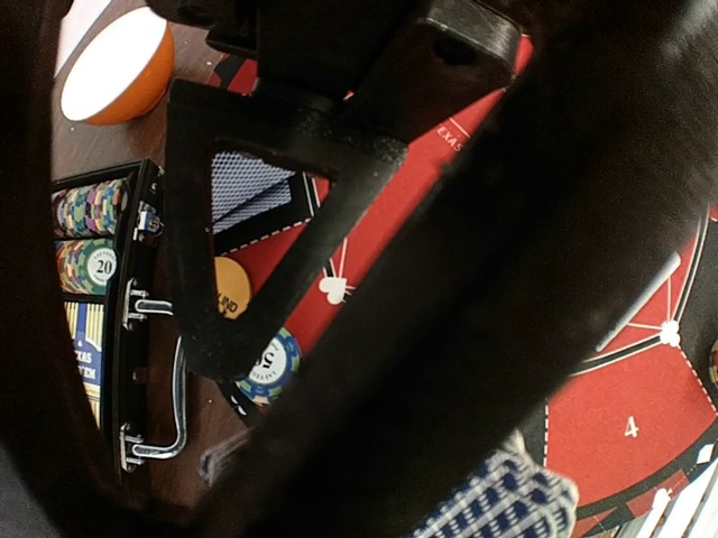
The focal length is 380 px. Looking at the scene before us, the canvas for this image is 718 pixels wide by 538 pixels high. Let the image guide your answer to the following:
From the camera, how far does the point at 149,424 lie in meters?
0.22

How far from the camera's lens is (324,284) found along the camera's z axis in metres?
0.21

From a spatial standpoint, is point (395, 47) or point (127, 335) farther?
point (127, 335)

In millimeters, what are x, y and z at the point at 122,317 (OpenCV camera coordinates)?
(-156, 24, 203)

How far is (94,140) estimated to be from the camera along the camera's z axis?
0.916ft

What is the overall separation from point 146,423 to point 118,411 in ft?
0.11

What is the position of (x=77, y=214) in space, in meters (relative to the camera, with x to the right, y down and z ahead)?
(-0.209, -0.047, 0.212)

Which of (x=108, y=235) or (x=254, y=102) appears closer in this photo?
(x=254, y=102)

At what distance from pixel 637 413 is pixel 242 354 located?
21.5 centimetres

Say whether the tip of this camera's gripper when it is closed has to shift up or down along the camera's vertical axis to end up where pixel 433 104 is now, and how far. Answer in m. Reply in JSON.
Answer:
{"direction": "up", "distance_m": 0.088}

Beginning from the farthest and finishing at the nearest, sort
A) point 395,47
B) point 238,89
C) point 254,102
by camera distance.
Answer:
point 238,89, point 254,102, point 395,47

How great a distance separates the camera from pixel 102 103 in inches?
8.38

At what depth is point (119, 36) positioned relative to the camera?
23.0cm

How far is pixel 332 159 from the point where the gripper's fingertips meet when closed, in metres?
0.08

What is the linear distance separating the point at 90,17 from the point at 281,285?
558 millimetres

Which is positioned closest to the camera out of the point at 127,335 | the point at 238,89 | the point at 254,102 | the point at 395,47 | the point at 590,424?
the point at 395,47

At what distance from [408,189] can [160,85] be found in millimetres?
221

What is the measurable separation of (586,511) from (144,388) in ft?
0.97

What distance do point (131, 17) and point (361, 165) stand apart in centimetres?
32.2

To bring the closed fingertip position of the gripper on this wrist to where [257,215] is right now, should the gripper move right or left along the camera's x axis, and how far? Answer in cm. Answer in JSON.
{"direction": "left", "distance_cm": 7.2}

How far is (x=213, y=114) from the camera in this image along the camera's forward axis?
7.9 centimetres

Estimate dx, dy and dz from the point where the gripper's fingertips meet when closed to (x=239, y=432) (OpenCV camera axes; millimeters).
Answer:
(-81, 41, 117)

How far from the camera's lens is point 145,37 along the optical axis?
219mm

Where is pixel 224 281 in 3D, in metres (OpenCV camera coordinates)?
(-0.090, 0.001, 0.222)

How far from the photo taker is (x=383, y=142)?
0.09 meters

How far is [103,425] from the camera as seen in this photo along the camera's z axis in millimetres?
186

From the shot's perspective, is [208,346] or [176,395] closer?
[208,346]
